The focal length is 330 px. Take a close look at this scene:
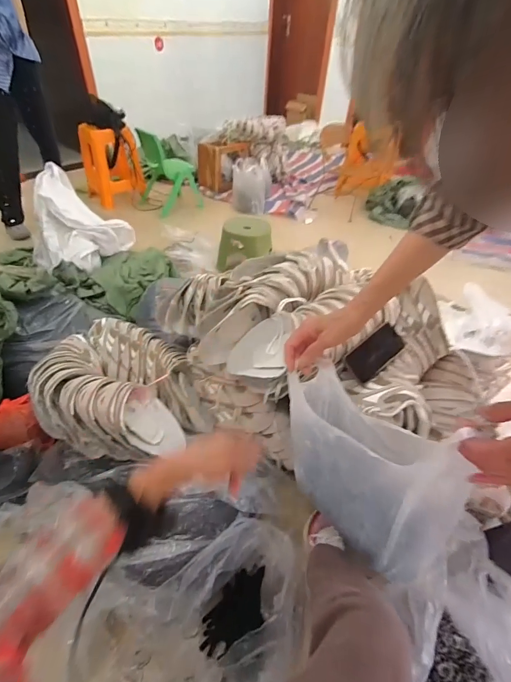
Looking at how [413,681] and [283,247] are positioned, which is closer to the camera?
[413,681]

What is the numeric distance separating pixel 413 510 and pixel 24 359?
120.6cm

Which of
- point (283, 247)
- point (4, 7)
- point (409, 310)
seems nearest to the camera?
point (409, 310)

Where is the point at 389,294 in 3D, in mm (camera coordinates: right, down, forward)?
(193, -66, 512)

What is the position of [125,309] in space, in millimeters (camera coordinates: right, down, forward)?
(-605, -141, 1509)

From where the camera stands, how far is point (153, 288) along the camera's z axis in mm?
1483

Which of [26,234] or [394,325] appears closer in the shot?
[394,325]

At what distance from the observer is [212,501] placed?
77.5cm

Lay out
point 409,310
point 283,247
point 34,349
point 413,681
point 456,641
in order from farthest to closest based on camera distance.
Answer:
1. point 283,247
2. point 34,349
3. point 409,310
4. point 456,641
5. point 413,681

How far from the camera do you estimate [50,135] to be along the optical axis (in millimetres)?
2165

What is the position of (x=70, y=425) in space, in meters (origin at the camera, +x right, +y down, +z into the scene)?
(-0.463, 0.210, 0.782)

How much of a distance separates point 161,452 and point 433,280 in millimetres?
2108

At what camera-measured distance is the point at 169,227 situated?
7.162 ft

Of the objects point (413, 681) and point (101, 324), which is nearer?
point (413, 681)

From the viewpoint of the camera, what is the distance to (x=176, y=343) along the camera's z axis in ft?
3.866

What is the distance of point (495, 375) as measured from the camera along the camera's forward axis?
2.811ft

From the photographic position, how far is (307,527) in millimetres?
897

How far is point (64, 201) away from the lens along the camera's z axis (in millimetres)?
1754

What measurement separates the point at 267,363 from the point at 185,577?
50.6 centimetres

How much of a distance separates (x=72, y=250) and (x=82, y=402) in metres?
1.261

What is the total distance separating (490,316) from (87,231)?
6.334ft

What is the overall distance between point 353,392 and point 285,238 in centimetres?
215.9

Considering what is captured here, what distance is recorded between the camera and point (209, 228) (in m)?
2.263
